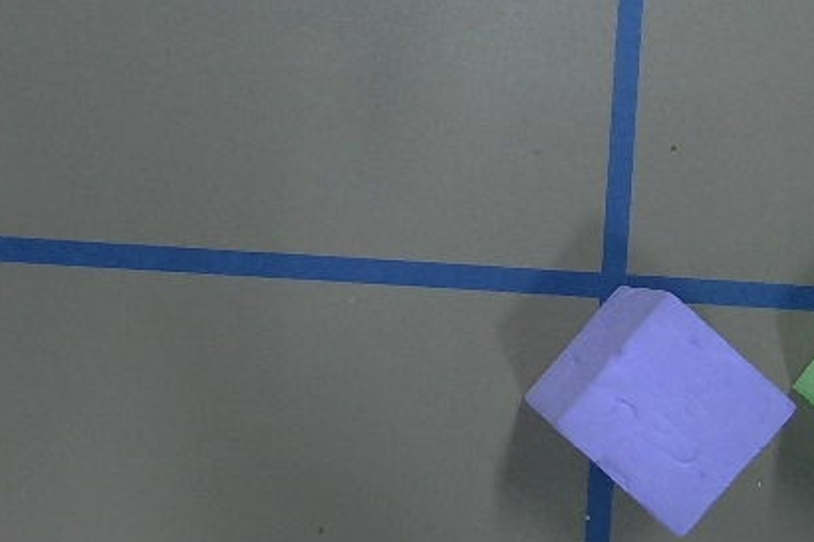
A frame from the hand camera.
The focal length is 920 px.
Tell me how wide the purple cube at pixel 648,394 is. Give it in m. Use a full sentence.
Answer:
A gripper closing on the purple cube at pixel 648,394 needs an opening of about 0.074 meters.
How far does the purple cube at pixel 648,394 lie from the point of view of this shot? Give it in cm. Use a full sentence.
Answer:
In camera coordinates, the purple cube at pixel 648,394 has a depth of 30.8 centimeters.
